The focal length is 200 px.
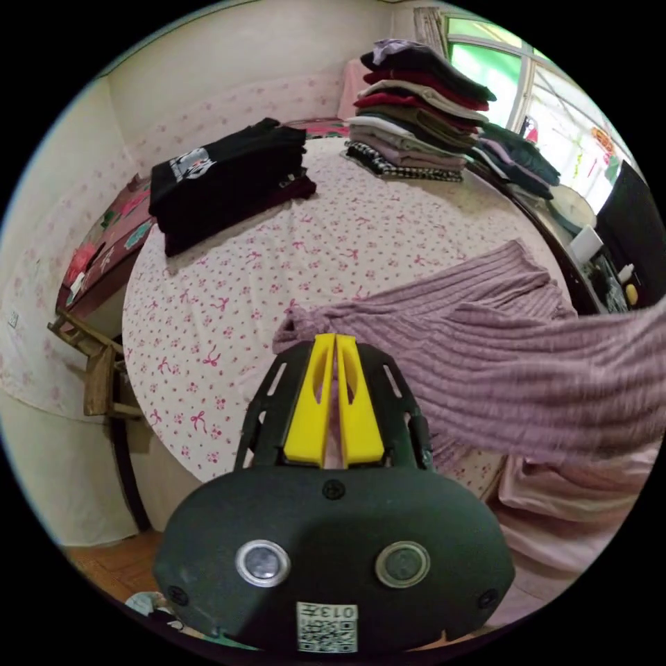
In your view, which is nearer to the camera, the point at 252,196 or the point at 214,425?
the point at 214,425

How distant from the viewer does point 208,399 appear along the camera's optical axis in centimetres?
24.2

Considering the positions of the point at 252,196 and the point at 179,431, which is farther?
the point at 252,196

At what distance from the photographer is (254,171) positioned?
0.31m

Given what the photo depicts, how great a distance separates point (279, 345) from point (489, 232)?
0.59 metres

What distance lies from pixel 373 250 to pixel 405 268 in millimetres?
68

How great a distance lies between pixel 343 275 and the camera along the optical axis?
315 mm

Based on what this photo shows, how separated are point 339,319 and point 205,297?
0.833ft

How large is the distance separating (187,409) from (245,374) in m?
0.12

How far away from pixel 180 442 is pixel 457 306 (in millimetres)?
489

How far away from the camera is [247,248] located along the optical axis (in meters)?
0.35

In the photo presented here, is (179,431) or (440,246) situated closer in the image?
(179,431)

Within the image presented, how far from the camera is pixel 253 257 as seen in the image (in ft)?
1.12

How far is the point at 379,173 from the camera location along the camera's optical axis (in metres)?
0.46

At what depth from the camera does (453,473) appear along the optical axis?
0.20 meters

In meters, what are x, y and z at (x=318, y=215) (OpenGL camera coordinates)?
(-0.040, 0.276, -0.385)

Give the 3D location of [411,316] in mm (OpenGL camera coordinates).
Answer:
(112, 35, -278)

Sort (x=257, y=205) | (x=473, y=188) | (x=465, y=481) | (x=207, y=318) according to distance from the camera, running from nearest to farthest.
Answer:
(x=465, y=481), (x=207, y=318), (x=257, y=205), (x=473, y=188)

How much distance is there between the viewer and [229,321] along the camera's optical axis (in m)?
0.29

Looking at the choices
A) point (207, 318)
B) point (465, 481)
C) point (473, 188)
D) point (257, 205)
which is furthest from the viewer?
point (473, 188)

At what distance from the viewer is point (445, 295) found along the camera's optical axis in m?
0.29

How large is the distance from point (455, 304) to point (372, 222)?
0.25 meters

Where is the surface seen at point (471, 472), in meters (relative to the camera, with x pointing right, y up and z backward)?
(0.193, -0.191, -0.199)
